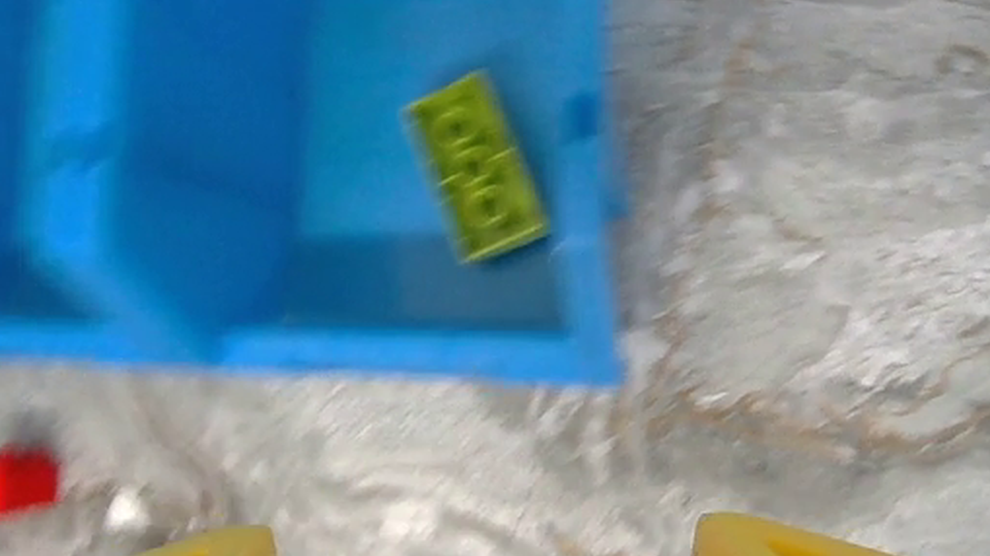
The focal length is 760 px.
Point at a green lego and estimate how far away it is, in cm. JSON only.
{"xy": [487, 191], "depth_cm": 27.5}
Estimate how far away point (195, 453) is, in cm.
32.6
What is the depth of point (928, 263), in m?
0.26
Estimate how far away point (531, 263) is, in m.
0.29
